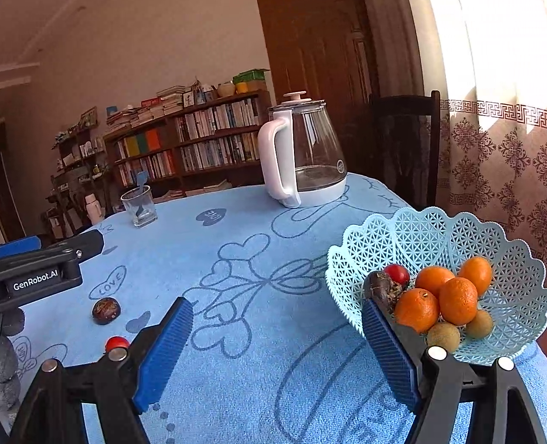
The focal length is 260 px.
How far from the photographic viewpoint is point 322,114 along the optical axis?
17.35 inches

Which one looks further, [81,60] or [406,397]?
[81,60]

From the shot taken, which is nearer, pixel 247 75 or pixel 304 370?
pixel 304 370

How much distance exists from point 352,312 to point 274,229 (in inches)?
8.88

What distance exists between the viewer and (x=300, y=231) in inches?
15.04

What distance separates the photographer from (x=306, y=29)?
161.4cm

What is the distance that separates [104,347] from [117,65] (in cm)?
281.6

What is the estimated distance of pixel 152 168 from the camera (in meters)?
2.209

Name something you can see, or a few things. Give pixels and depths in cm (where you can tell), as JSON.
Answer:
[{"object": "loose passion fruit", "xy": [106, 310], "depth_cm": 25.7}, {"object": "pale turquoise lattice basket", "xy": [504, 252]}]

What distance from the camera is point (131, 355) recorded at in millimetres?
69

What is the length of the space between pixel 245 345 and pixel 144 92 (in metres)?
2.502

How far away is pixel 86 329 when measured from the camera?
9.78 inches

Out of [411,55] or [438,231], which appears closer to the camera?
[438,231]

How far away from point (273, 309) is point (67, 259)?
7.71 inches

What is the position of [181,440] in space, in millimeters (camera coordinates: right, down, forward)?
(-67, 155, 130)

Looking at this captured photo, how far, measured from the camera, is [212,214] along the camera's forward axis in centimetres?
51.2

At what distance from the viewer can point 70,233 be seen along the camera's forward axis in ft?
8.644

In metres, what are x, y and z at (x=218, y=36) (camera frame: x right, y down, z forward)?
(-0.447, -1.524, 1.715)
